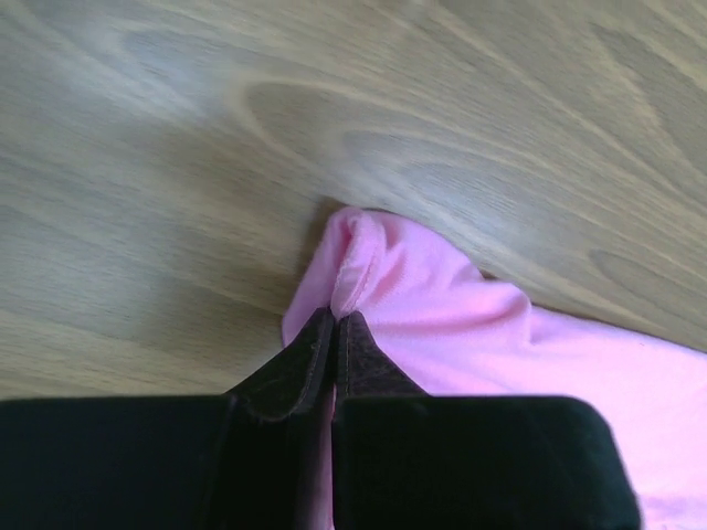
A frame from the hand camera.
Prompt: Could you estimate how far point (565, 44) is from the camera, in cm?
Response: 15.6 centimetres

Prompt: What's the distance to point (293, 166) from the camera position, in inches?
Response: 5.6 inches

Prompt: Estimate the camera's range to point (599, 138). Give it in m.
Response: 0.171 metres

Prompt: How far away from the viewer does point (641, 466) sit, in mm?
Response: 232 millimetres

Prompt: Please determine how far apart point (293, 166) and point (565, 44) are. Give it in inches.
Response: 4.3 inches

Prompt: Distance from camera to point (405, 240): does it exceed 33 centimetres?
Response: No

